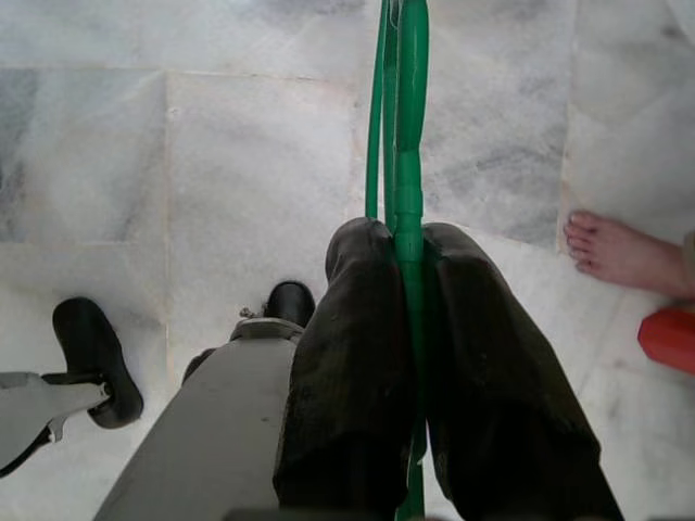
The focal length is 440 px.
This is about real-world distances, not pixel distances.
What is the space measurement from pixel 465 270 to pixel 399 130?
0.029 metres

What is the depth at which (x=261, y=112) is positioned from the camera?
611mm

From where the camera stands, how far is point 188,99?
1.985ft

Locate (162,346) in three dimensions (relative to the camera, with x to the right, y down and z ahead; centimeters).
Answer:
(-26.5, 12.8, 62.2)

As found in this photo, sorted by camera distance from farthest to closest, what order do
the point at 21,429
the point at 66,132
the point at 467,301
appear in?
the point at 66,132 → the point at 21,429 → the point at 467,301

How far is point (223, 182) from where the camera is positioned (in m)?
0.611

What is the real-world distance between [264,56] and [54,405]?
496mm

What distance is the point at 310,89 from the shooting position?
2.012 feet

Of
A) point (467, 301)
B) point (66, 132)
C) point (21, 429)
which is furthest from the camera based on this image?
point (66, 132)

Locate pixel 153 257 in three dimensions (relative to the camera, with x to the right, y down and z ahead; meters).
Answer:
(-0.274, 0.001, 0.613)

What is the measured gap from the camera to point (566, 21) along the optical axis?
644mm

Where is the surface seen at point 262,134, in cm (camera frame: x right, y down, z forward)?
(-12.1, -17.2, 61.2)

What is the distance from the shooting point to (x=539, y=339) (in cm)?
6.3

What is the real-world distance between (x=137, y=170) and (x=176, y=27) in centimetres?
20.4

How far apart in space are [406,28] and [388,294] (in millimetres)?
49

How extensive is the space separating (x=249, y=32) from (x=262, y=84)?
0.073 m

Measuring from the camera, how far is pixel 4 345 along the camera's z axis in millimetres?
601

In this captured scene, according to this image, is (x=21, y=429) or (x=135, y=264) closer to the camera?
(x=21, y=429)

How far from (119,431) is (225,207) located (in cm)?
35.5

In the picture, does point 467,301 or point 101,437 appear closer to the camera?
point 467,301

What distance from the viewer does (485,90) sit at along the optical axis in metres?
0.635

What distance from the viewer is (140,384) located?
0.625m
